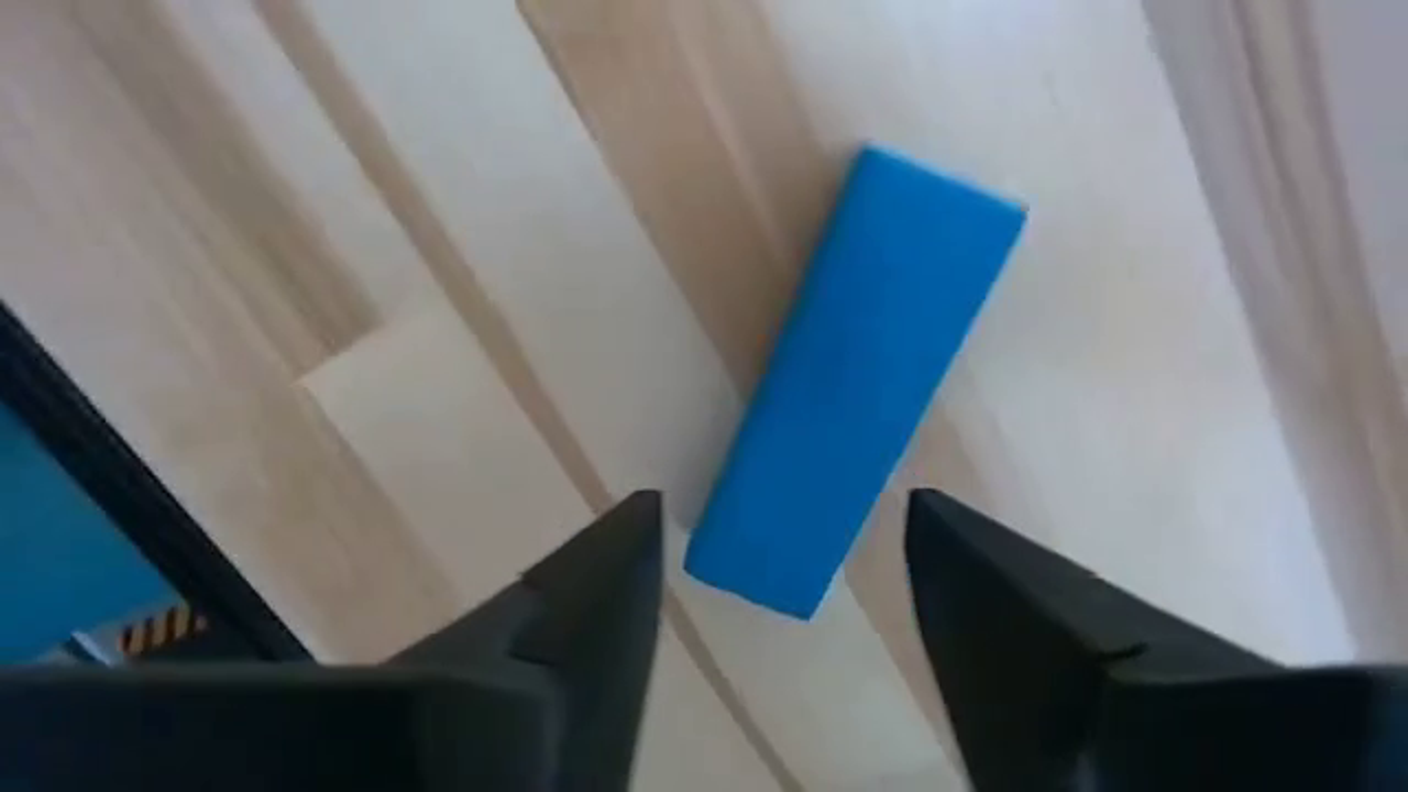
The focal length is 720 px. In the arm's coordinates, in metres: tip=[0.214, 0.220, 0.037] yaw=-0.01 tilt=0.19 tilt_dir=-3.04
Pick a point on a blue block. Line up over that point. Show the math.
Blue block: pixel (856, 379)
Where the gripper would land: (794, 450)
Gap right in the picture ≈ 0.010 m
Gap up in the picture ≈ 0.014 m
Picture right, in the arm's axes = (cos(yaw), sin(yaw)) = (cos(-0.01), sin(-0.01)) = (1.000, -0.010)
Picture up, in the arm's axes = (-sin(yaw), cos(yaw)) = (0.010, 1.000)
Move = gap right × picture right + gap up × picture up = 0.010 × (1.000, -0.010) + 0.014 × (0.010, 1.000) = (0.010, 0.014) m
New position = tip + move = (0.214, 0.220) + (0.010, 0.014) = (0.224, 0.234) m
Distance to move = √(0.010² + 0.014²) = 0.017 m
Lined up before moving (within 0.02 m)? 0.017 < 0.02, so yes
